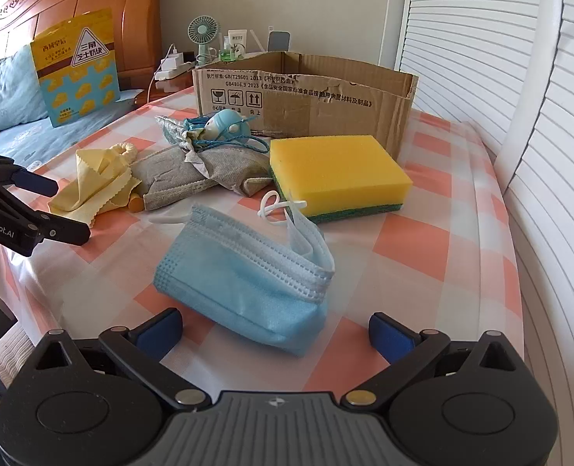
Give me the depth of pixel (453,351). I need it in mm.
about 76 millimeters

Is pixel (170,257) nearer than 60 millimeters to the camera or not?
no

What's the front-to-back distance from pixel (324,354) to pixel (257,4), relative to the camera in mm?
about 667 millimeters

For pixel (224,385) and pixel (153,47), whose distance to the camera is larger?
pixel (153,47)

